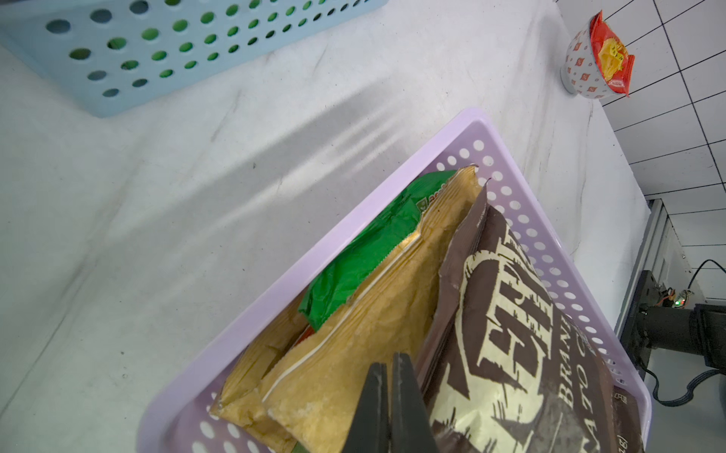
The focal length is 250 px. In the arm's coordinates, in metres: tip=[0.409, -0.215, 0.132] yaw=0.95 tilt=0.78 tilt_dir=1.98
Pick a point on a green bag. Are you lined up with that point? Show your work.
Green bag: at (338, 280)
Spot straight below the gripper: (346, 350)
Offset right in the picture ≈ 0.001 m
Offset up in the picture ≈ 0.031 m
Picture right, in the arm's axes = (cos(yaw), sin(yaw)) = (cos(0.95), sin(0.95)) = (0.582, 0.813)
Picture up, in the arm's axes = (-sin(yaw), cos(yaw)) = (-0.813, 0.582)
Move = offset right × picture right + offset up × picture up = 0.001 × (0.582, 0.813) + 0.031 × (-0.813, 0.582) = (-0.025, 0.019) m
Goal = tip + move = (0.409, -0.215) + (-0.025, 0.019) = (0.384, -0.196) m
Length of the move = √((-0.025)² + 0.019²) = 0.031 m
Lined up (within 0.02 m)? 0.031 ≥ 0.02, so no
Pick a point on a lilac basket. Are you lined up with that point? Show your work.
Lilac basket: at (177, 427)
Spot straight below the gripper: (346, 350)
Offset right in the picture ≈ -0.065 m
Offset up in the picture ≈ -0.021 m
Picture right, in the arm's axes = (cos(yaw), sin(yaw)) = (cos(0.95), sin(0.95)) = (0.582, 0.813)
Picture up, in the arm's axes = (-sin(yaw), cos(yaw)) = (-0.813, 0.582)
Move = offset right × picture right + offset up × picture up = -0.065 × (0.582, 0.813) + (-0.021) × (-0.813, 0.582) = (-0.021, -0.065) m
Goal = tip + move = (0.409, -0.215) + (-0.021, -0.065) = (0.388, -0.280) m
Length of the move = √((-0.021)² + (-0.065)²) = 0.068 m
Lined up (within 0.02 m)? 0.068 ≥ 0.02, so no
